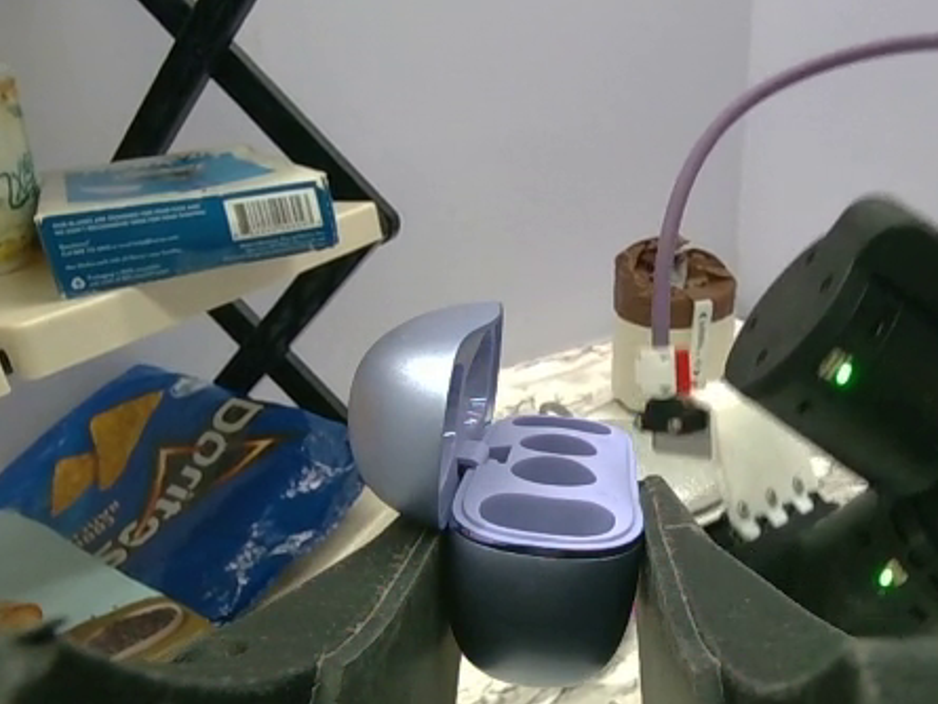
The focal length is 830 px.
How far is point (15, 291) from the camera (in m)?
0.346
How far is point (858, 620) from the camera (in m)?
0.272
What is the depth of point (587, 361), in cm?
87.5
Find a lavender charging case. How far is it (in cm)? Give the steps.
Position in the image: (532, 494)
Edges: (416, 318), (610, 657)
Size in the image = √((610 − 416)² + (657 − 318)²) = 391 px
Physical size ≈ 5.5 cm
Depth = focal length × physical size / size in the image = 830 × 5.5 / 391 = 11.7 cm
